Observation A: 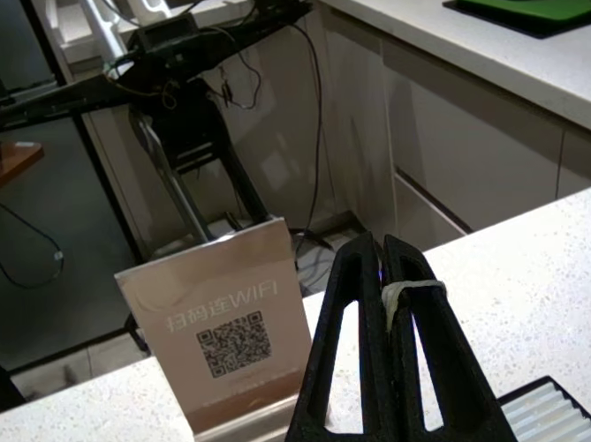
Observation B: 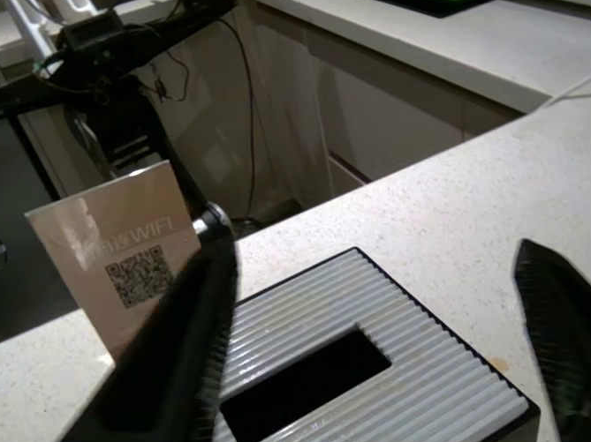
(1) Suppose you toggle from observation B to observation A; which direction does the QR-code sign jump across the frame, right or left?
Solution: Right
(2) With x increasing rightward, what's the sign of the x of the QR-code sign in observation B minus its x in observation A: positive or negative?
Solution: Negative
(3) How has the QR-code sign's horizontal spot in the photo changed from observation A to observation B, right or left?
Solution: Left
